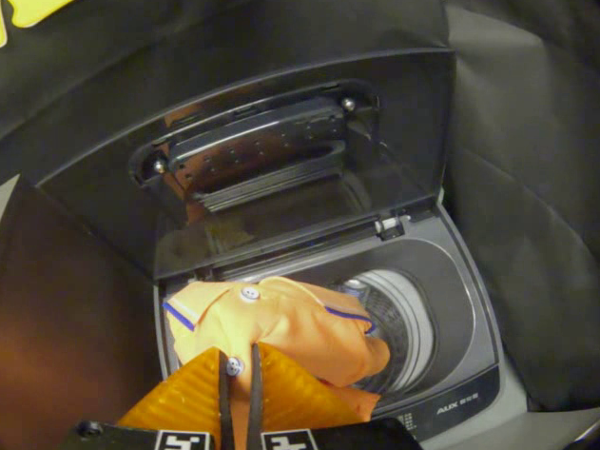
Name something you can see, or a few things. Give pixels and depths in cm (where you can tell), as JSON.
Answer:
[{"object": "orange shirt", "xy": [282, 322]}, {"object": "washing machine", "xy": [463, 338], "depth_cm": 27.3}]

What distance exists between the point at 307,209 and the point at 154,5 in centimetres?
44.5

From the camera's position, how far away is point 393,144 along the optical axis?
264 millimetres

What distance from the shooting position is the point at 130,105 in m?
0.47

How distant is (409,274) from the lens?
369mm

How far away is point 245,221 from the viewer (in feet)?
0.98

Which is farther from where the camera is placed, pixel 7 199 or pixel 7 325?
pixel 7 199

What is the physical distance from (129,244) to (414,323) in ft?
1.15

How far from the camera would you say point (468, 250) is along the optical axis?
30.5cm

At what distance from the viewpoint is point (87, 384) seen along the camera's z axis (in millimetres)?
193

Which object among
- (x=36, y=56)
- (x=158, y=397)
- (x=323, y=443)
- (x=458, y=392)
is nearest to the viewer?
(x=323, y=443)

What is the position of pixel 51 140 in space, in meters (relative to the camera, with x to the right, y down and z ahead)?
(-0.481, -0.201, 0.436)

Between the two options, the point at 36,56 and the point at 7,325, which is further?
the point at 36,56

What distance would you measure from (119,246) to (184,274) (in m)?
0.09

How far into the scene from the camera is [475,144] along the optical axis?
1.914ft

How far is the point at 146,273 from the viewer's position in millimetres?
324

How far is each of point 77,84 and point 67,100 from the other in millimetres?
43

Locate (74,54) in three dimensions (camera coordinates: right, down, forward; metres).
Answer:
(-0.349, -0.331, 0.319)
